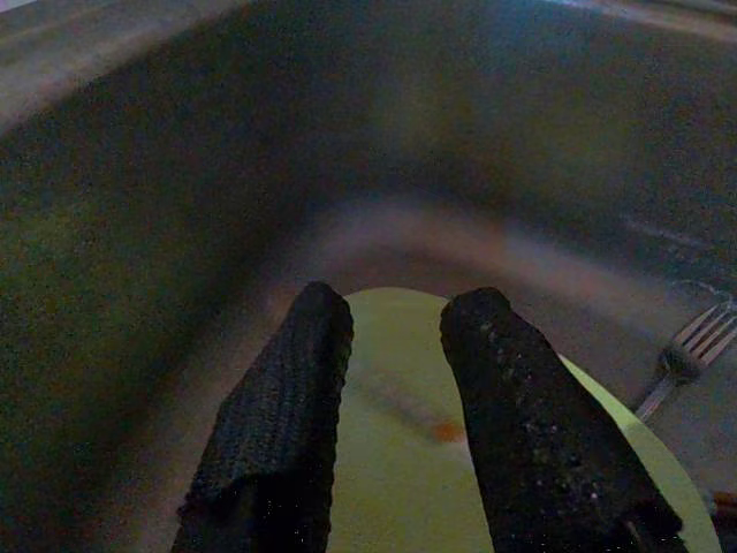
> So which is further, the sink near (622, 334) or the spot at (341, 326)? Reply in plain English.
Comparing the spot at (341, 326) and the sink near (622, 334), the more distant object is the sink near (622, 334).
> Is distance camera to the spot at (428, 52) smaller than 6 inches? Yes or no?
no
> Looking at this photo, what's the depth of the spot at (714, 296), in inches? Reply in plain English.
Looking through the camera, the spot at (714, 296) is about 12.4 inches away.
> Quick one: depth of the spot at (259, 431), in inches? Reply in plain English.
From the viewpoint of this photo, the spot at (259, 431) is 2.4 inches away.
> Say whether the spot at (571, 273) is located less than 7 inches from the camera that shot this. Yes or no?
no
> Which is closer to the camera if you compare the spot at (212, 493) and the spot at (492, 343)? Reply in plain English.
Weighing the spot at (212, 493) against the spot at (492, 343) for camera distance, the nearer is the spot at (212, 493).
